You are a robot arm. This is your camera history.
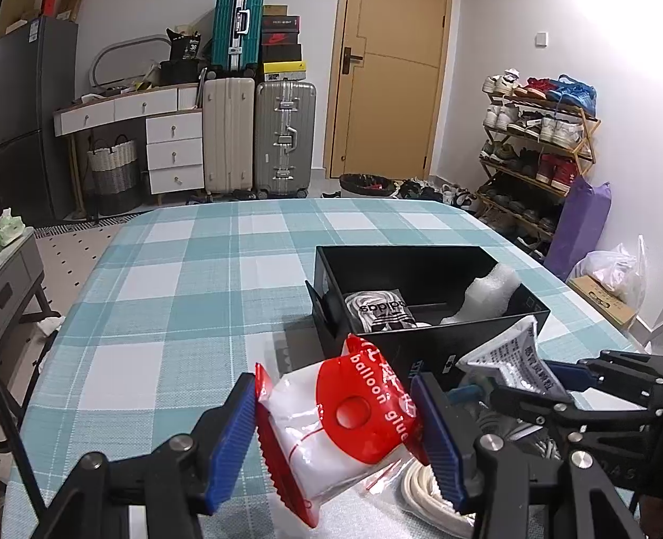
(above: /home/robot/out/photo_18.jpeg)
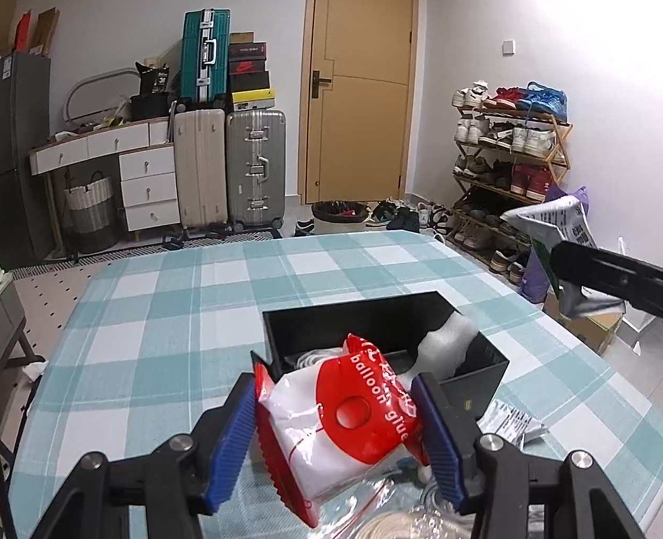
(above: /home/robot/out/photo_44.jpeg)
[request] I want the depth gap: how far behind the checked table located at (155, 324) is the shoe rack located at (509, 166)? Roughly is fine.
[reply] 1138 millimeters.
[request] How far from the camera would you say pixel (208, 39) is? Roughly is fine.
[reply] 1402 millimeters.
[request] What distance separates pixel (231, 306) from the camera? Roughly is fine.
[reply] 411 millimeters.
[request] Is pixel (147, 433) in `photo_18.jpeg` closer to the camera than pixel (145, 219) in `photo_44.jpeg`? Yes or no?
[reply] Yes.
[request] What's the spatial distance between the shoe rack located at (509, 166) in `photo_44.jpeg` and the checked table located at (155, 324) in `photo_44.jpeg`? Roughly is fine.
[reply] 1753 millimeters.
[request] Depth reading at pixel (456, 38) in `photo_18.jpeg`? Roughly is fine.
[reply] 2034 millimeters.
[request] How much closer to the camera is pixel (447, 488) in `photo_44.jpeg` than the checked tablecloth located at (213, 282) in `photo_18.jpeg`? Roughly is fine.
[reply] 282 millimeters.
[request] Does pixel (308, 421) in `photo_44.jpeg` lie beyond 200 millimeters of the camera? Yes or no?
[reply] No.
